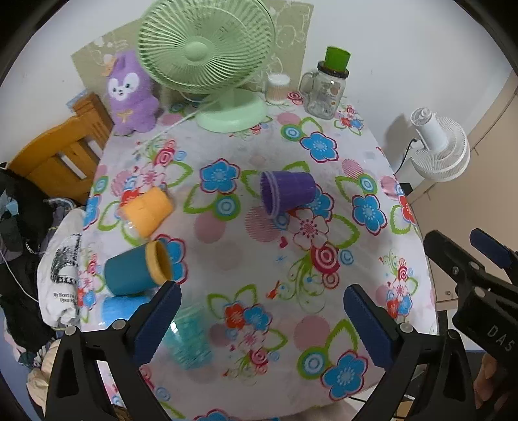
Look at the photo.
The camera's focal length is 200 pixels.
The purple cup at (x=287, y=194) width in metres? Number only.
0.058

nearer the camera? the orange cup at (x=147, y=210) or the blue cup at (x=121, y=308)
blue cup

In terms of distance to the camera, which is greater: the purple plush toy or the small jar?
small jar

